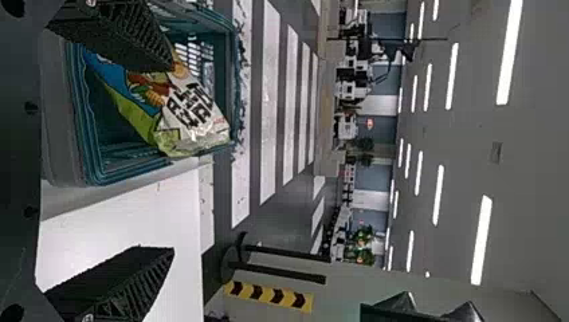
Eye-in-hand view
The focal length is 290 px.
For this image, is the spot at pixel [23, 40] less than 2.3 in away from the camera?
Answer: Nope.
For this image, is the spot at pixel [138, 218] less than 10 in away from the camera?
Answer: Nope.
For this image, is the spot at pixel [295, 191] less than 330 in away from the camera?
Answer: Yep.
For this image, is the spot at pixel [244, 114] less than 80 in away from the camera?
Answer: Nope.
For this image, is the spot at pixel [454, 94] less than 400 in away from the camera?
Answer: Yep.
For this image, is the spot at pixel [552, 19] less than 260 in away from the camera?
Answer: Yep.
